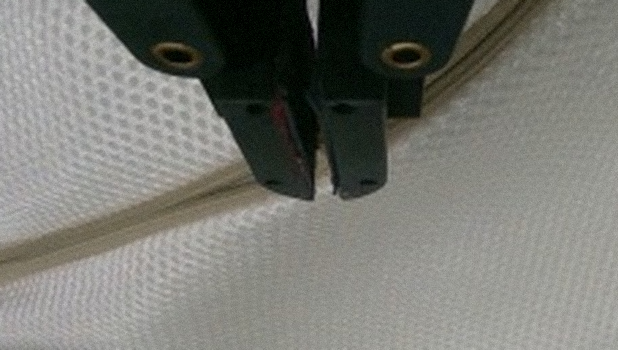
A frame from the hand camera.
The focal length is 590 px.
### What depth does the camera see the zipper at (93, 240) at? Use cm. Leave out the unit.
20.0

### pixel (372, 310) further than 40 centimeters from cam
Nope

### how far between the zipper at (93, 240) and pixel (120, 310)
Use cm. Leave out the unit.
2.5

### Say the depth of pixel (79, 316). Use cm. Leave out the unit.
20.5

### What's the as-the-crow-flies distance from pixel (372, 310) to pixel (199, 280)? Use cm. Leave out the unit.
6.4

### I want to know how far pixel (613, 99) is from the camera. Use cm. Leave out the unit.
16.0

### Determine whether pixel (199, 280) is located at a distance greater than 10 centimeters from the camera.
Yep

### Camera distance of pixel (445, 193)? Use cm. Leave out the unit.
17.6

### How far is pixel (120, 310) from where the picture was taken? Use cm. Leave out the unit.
19.5

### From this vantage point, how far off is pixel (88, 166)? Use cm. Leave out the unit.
18.4

